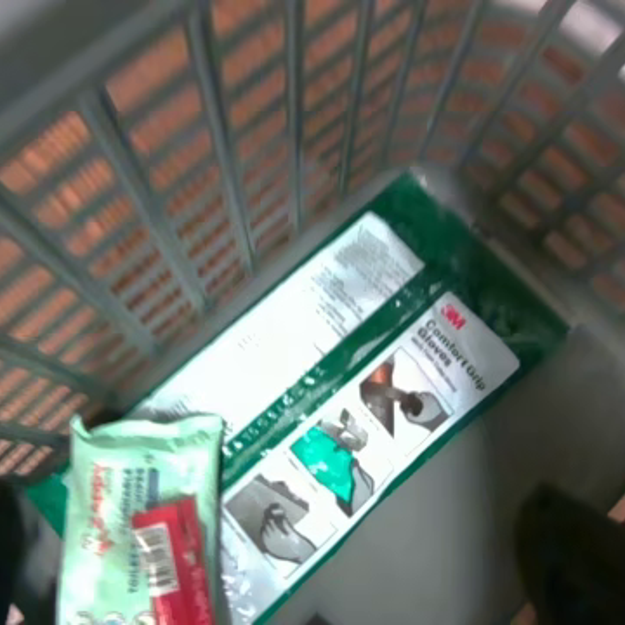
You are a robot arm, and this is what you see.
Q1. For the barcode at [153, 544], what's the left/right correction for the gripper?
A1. Roughly 5.5 cm left for the barcode at [153, 544].

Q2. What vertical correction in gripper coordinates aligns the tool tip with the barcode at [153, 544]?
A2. It's 15.3 cm down in the gripper's frame.

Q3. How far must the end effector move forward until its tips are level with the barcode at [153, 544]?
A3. It's 12.9 cm.

